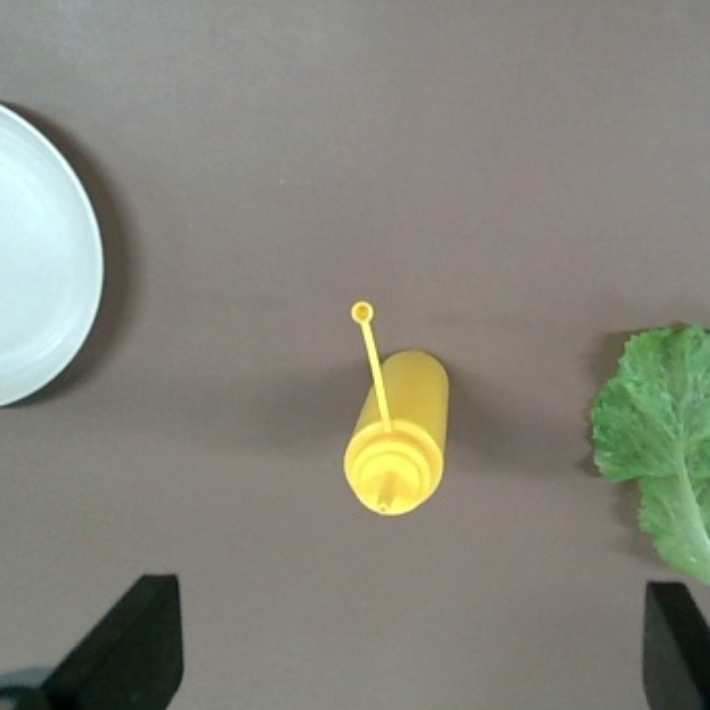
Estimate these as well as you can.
(1) In a photo editor, should I drag the yellow squeeze bottle at [395, 438] left or right to bring it horizontally closer to the green lettuce leaf?
Solution: Right
(2) To make the yellow squeeze bottle at [395, 438] bump the green lettuce leaf by a sideways shove, should the shove go rightward or leftward, as the camera sees it?
Solution: Rightward
